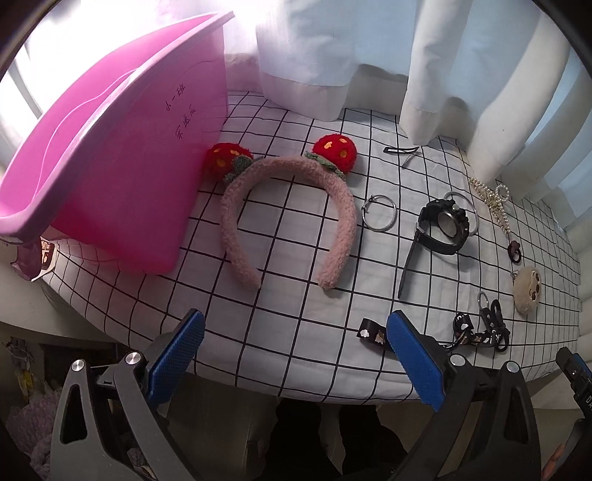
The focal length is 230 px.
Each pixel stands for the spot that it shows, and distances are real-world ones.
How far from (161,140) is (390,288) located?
270 mm

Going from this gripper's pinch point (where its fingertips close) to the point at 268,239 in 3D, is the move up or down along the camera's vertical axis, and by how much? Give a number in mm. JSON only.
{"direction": "up", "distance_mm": 43}

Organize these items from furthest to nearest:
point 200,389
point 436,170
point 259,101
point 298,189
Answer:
1. point 200,389
2. point 259,101
3. point 436,170
4. point 298,189

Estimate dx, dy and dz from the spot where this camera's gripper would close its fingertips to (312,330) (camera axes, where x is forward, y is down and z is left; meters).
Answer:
(0.086, 0.047, -0.016)

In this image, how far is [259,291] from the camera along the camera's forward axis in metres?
0.229

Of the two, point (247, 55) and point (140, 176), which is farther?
point (247, 55)

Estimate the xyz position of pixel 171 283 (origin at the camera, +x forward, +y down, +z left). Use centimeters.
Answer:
(22.7, 4.1, 14.1)

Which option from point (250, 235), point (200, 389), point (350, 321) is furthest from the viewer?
point (200, 389)

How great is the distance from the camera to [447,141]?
13.14 inches

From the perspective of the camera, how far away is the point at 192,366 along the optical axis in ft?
0.659

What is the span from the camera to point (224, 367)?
0.199m

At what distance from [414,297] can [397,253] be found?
5.5 cm

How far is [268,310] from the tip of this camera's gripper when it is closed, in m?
0.100

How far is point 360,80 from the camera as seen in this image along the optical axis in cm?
29.9

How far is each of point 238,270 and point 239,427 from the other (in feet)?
3.049

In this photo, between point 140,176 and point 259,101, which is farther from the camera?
point 259,101

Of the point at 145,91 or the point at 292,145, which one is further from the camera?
the point at 292,145

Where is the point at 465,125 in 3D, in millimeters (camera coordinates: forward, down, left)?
(298, -233, -324)

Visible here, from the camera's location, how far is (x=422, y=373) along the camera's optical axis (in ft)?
0.229

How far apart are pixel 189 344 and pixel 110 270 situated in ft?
0.790

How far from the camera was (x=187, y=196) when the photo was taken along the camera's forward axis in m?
0.235

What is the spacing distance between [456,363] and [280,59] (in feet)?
1.216

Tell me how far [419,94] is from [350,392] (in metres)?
0.392

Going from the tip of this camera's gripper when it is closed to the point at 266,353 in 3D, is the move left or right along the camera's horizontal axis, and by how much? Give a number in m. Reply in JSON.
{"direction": "left", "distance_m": 0.029}

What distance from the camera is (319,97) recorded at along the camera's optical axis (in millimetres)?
289

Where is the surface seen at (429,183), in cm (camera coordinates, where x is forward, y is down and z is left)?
(29.0, -9.7, -19.9)

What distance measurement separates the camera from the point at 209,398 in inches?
30.57
